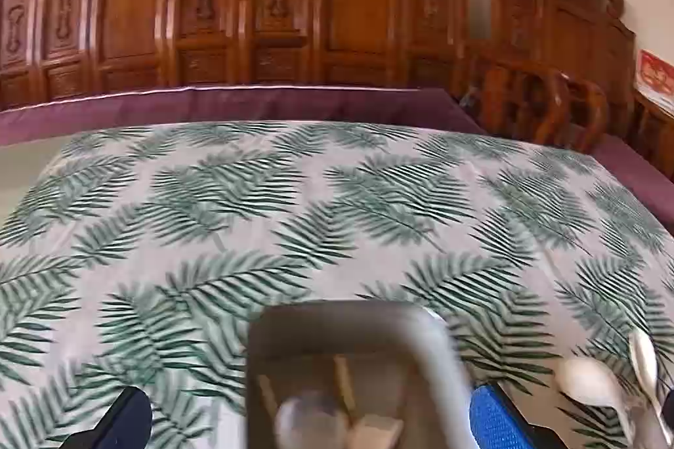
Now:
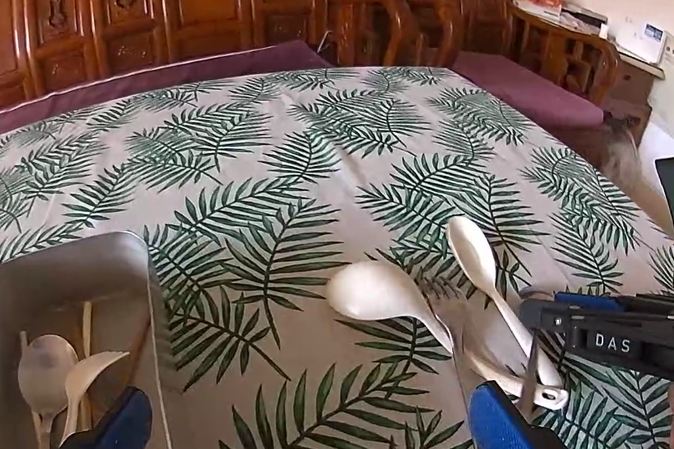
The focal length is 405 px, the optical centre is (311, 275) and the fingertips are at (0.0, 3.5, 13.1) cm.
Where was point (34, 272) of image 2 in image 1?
[302, 320]
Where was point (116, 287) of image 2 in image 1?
[370, 348]
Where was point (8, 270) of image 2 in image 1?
[278, 313]
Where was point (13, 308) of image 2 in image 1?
[260, 351]
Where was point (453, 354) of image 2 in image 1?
[631, 445]
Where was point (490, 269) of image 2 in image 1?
[653, 377]
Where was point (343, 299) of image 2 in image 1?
[577, 391]
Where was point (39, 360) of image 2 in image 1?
[315, 419]
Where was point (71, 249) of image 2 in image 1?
[349, 306]
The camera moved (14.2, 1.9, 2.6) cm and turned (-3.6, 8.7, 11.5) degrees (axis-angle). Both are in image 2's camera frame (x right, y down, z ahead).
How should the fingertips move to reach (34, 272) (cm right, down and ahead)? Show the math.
Match in image 1: (302, 320)
Lens distortion: too large to triangulate
Depth ≈ 21.8 cm
Right of the camera ≈ -18.0 cm
Down from the camera ≈ -0.2 cm
Offset = (right, down, depth) - fingertips = (-18.0, -0.2, 21.8) - (0.0, 3.5, 13.1) = (-18.0, -3.7, 8.7) cm
Between the fingers? no
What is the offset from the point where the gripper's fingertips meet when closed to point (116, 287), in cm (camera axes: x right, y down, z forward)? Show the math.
Match in image 1: (370, 348)
Lens distortion: too large to triangulate
Depth ≈ 25.1 cm
Right of the camera ≈ -13.2 cm
Down from the camera ≈ 0.8 cm
Offset = (right, down, depth) - fingertips = (-13.2, 0.8, 25.1) - (0.0, 3.5, 13.1) = (-13.2, -2.7, 12.0) cm
Between the fingers? no
